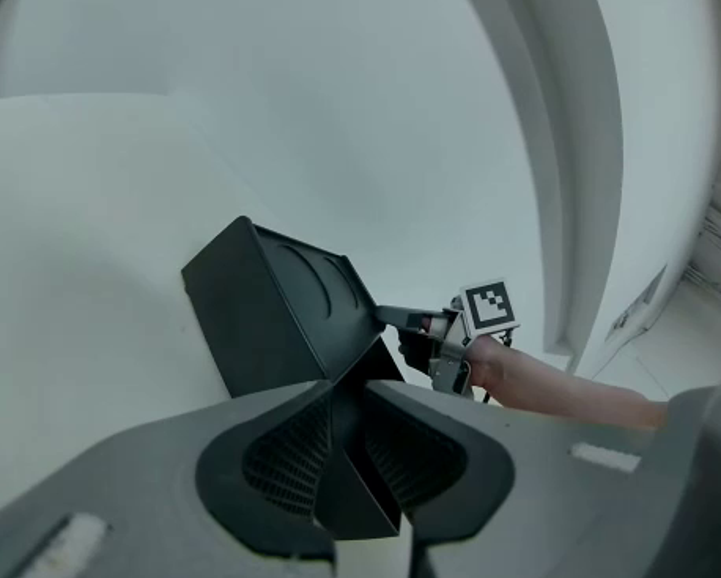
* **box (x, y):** (x=277, y=309)
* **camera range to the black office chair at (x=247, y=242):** Black office chair not visible.
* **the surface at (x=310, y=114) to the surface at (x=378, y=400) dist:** 414 mm.
